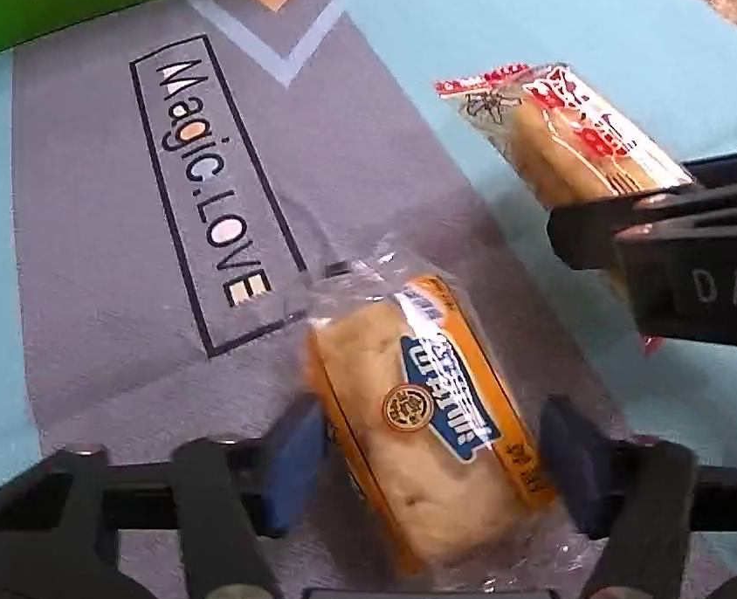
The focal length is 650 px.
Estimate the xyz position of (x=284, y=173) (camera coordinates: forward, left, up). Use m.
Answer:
(0.239, 0.032, 0.046)

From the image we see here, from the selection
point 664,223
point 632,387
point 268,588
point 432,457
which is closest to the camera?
point 268,588

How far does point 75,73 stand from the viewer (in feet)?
0.920

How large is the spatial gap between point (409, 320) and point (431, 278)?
0.046 feet

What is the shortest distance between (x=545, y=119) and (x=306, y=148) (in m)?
0.099

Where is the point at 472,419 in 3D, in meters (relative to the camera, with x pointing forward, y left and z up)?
(0.145, -0.023, -0.027)

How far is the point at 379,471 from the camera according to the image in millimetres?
144

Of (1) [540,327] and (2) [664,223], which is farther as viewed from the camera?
(1) [540,327]

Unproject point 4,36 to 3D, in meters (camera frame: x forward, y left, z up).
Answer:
(0.291, 0.198, 0.135)

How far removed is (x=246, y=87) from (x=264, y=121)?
0.024 m

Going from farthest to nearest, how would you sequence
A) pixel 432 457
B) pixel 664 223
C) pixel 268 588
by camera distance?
1. pixel 432 457
2. pixel 664 223
3. pixel 268 588

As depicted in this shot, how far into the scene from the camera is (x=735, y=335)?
0.095 metres

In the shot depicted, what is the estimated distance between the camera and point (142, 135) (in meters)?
0.255

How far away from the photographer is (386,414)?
0.148 metres

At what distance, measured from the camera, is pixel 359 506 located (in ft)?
0.568

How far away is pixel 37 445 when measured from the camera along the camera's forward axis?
0.607 ft

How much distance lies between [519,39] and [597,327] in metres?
0.151

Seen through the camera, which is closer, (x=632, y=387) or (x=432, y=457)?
(x=432, y=457)

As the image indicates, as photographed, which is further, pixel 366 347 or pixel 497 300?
pixel 497 300

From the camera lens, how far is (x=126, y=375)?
19.7cm

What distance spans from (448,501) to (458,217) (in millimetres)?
113

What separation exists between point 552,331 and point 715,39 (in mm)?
201

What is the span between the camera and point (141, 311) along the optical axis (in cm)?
20.9
